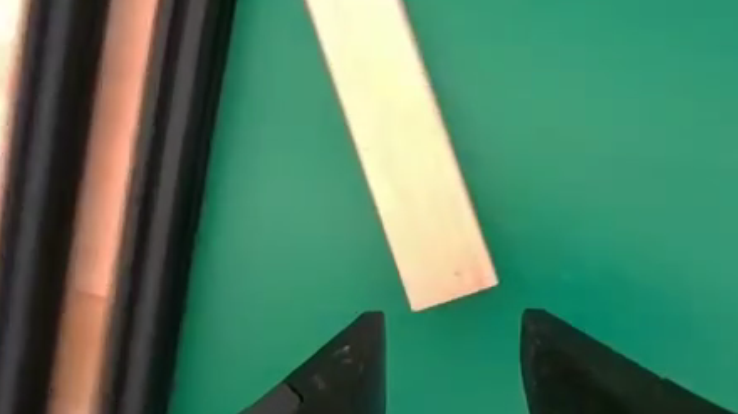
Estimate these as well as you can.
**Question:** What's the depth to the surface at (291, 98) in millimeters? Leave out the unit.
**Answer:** 201

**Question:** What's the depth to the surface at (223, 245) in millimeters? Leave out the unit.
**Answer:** 207

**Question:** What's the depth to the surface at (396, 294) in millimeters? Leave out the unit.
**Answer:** 190

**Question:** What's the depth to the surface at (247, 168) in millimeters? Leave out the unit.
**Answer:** 205

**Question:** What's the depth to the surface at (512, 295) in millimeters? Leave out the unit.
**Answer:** 181

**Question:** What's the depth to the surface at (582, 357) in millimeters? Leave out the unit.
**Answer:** 77

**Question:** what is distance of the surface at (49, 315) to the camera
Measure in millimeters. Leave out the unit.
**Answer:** 206

